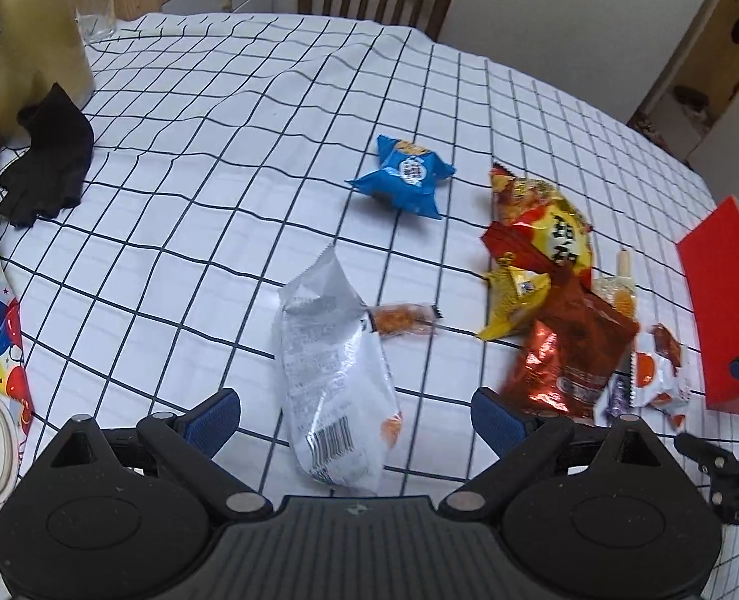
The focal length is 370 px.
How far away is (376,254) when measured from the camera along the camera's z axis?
0.257m

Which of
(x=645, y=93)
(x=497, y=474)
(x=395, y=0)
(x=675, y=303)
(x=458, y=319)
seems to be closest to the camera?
(x=497, y=474)

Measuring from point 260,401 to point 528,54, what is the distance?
1225 millimetres

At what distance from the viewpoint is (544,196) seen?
0.756 feet

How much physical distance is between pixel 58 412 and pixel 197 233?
157 millimetres

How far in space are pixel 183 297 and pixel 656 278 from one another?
42.5 cm

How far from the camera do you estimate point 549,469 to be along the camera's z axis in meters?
0.076

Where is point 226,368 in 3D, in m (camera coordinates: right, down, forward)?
(-0.083, 0.040, 0.204)

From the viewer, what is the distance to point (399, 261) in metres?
0.257

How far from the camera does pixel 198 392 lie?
19.5 centimetres

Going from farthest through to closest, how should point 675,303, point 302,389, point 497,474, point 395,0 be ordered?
point 395,0
point 675,303
point 302,389
point 497,474

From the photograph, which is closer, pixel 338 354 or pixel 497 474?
pixel 497 474

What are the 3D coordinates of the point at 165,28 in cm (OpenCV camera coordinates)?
(-28.7, -39.2, 37.1)

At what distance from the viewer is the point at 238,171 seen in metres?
0.268

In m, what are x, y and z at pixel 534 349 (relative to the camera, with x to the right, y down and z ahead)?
(0.099, 0.029, 0.208)

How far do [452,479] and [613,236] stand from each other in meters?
0.283

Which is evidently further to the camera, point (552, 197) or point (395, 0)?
point (395, 0)

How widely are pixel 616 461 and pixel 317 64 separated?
416 mm

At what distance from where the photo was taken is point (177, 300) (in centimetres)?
21.6

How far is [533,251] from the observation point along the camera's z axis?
0.219m

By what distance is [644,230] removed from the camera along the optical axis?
1.093ft

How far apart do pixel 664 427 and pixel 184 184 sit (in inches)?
17.43

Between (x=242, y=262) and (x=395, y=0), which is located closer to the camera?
(x=242, y=262)
